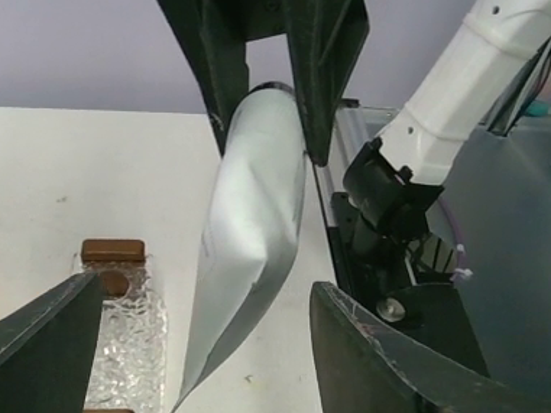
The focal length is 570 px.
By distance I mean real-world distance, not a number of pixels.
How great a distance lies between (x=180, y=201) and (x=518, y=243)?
1.382ft

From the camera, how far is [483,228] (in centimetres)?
74.0

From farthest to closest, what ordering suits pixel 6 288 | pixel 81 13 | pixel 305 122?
1. pixel 81 13
2. pixel 6 288
3. pixel 305 122

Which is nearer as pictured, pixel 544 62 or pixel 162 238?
pixel 162 238

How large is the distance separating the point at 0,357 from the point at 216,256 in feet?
0.21

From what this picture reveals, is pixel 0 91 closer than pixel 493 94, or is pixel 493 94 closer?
pixel 493 94

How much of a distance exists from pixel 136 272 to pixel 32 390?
0.45 meters

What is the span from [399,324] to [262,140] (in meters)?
0.47

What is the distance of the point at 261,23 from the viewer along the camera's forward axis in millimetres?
273

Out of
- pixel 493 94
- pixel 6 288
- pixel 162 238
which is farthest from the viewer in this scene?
pixel 162 238

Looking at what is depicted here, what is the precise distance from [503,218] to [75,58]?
61.3 cm

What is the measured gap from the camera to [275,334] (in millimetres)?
580

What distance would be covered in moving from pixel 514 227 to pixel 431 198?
23.5cm

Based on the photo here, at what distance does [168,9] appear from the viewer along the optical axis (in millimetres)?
229

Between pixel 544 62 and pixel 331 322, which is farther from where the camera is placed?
pixel 544 62

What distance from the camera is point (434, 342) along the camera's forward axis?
0.60 metres

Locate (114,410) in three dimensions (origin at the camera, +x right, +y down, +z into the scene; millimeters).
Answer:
(-121, 154, 414)

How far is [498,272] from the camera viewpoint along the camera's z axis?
0.69 m

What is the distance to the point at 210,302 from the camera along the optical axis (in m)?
0.14

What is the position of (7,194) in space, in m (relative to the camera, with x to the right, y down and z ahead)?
(-0.322, -0.015, 0.658)

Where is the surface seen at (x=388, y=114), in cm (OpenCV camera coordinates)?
(16.9, -13.9, 89.0)

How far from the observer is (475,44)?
1.607ft

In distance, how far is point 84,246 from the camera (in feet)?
1.71
